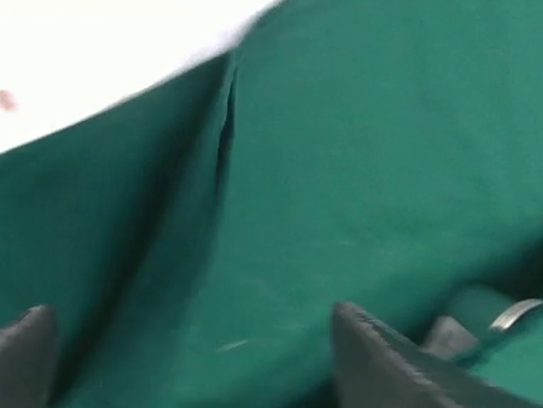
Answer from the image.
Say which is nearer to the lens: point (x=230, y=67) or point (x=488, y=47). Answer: point (x=230, y=67)
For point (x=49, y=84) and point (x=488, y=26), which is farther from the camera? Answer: point (x=488, y=26)
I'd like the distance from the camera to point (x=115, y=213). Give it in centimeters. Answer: roughly 22.6 centimetres
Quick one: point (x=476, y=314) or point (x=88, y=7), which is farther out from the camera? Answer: point (x=476, y=314)
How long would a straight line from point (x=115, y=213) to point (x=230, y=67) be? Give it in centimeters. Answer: roughly 7.8 centimetres
